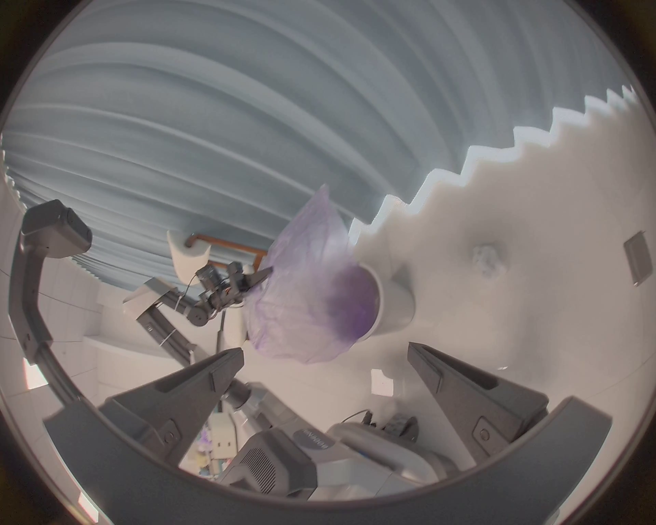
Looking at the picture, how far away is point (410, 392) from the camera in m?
0.450

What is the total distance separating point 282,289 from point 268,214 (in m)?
0.510

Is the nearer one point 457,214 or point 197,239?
point 457,214

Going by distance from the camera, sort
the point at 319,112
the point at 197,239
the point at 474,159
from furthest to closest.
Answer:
the point at 197,239 > the point at 474,159 > the point at 319,112

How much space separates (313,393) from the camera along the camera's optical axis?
0.800 meters

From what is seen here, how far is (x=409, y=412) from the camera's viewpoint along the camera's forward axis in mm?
425

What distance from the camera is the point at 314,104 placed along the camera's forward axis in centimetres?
32.1

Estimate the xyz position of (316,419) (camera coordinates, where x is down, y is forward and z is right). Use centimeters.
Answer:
(80.9, 73.0, -5.1)

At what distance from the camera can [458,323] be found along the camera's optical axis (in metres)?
0.408

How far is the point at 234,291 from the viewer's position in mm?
354

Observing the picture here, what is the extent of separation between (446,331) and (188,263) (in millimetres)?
876

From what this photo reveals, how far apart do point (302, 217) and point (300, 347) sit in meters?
0.285

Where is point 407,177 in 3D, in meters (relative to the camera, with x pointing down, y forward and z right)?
(-0.291, 0.531, 0.273)

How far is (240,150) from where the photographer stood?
407mm

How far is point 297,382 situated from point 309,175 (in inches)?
42.56

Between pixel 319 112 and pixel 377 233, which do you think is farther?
pixel 377 233

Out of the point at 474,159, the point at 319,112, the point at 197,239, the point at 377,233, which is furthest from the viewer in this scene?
the point at 377,233

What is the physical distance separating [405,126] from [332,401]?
1083 mm

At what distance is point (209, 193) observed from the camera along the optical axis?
24.20 inches

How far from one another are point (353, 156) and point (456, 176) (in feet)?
1.269

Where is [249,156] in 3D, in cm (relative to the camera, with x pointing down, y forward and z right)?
(-29.9, 42.4, -21.6)

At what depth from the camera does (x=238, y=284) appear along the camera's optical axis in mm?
361

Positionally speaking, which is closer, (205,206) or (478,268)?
(478,268)
